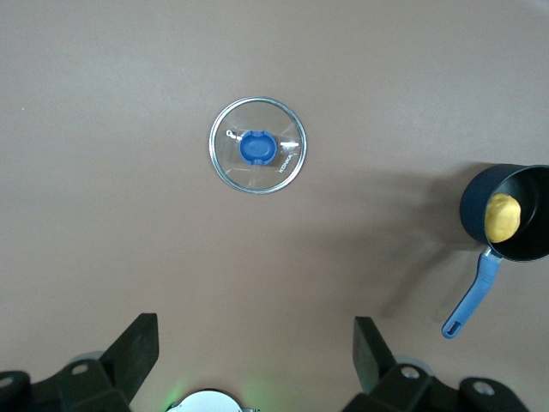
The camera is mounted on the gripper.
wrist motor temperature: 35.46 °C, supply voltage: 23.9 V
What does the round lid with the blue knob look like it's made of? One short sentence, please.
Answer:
It looks like clear glass with a blue plastic knob.
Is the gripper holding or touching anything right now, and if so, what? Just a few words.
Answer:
Nothing, it's empty
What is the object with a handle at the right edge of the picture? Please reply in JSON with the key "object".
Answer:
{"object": "saucepan"}
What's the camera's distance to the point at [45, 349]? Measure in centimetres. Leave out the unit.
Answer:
68.1
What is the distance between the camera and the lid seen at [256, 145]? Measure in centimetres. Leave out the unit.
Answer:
54.8
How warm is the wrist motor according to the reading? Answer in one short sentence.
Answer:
The wrist motor is at 35.46 °C.
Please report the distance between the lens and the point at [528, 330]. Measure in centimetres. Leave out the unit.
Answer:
70.6
